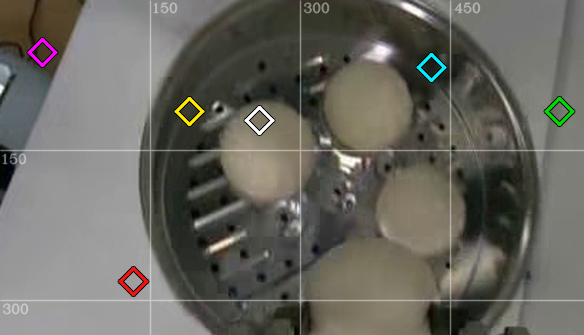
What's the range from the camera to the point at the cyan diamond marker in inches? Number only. 16.0
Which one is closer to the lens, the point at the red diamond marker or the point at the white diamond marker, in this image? point at the white diamond marker
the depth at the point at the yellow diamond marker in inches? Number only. 15.0
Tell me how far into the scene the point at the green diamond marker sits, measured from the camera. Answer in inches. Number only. 24.0
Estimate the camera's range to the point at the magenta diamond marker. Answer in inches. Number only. 52.0
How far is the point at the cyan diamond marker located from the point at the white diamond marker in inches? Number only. 6.4
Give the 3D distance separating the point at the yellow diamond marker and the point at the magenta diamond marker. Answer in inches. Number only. 44.3
